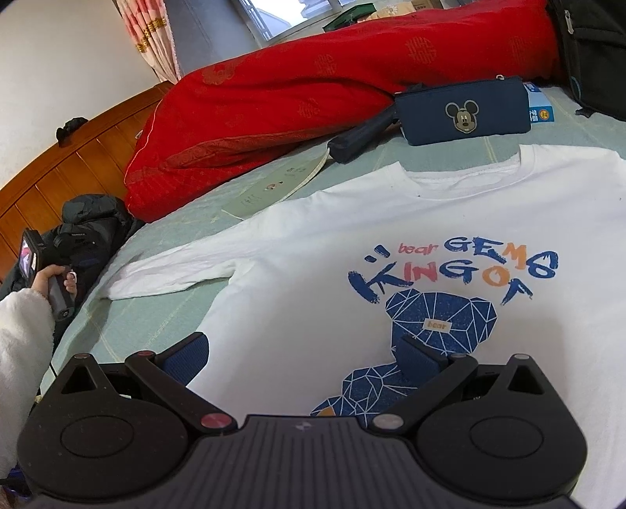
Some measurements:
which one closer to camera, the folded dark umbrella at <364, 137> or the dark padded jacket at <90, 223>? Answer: the folded dark umbrella
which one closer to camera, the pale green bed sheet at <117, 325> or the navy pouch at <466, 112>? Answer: the navy pouch
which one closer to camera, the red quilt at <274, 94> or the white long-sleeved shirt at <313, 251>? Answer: the white long-sleeved shirt
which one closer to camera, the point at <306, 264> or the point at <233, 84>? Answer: the point at <306, 264>
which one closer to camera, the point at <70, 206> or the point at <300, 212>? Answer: the point at <300, 212>
